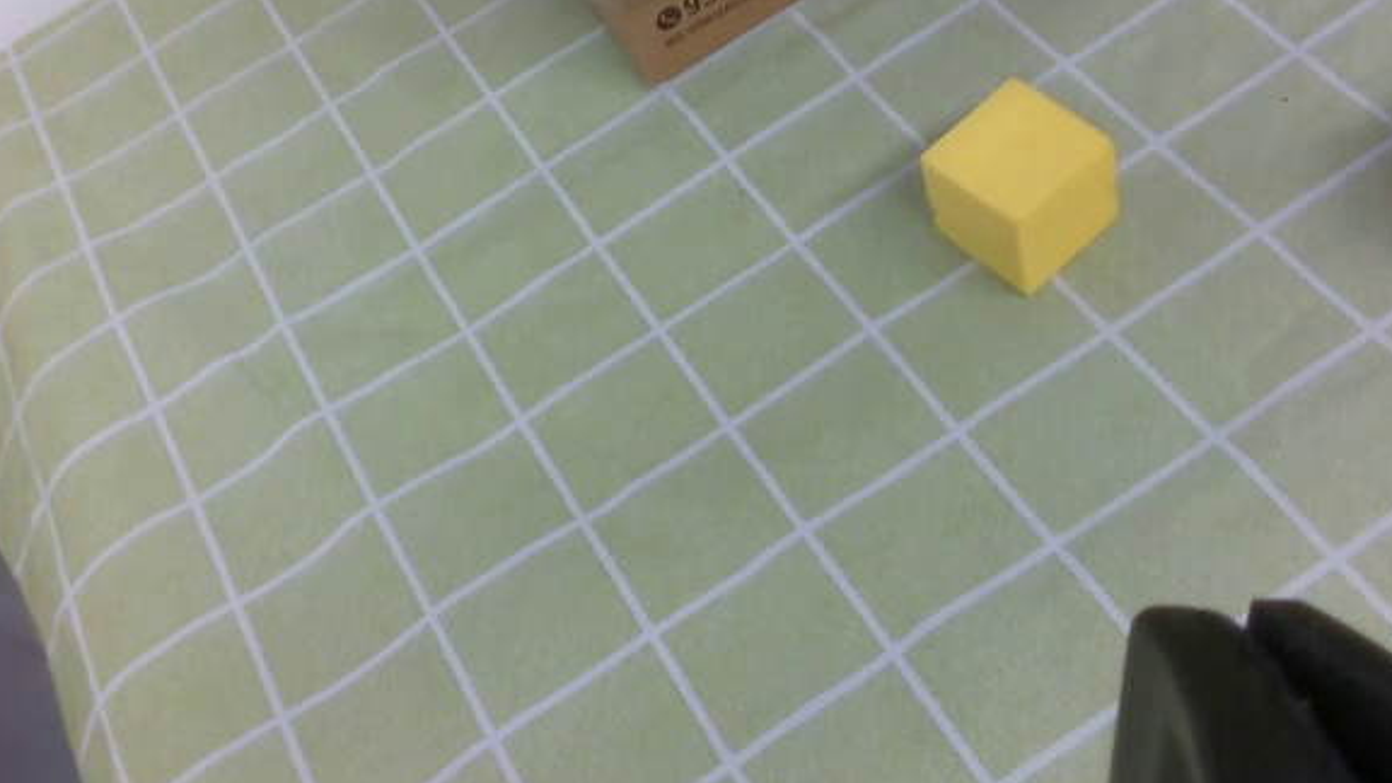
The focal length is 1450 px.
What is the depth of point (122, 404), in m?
0.470
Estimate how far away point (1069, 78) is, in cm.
44.0
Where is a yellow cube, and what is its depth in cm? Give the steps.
Position in the image: (1021, 184)
Opposite edges: (955, 245), (1089, 123)
Apparent size = sqrt((1089 - 955)^2 + (245 - 123)^2) = 181 px
Actual size ≈ 5.0 cm
Depth = focal length * actual size / apparent size = 1450 * 5.0 / 181 = 40.1 cm
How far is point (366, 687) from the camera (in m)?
0.395
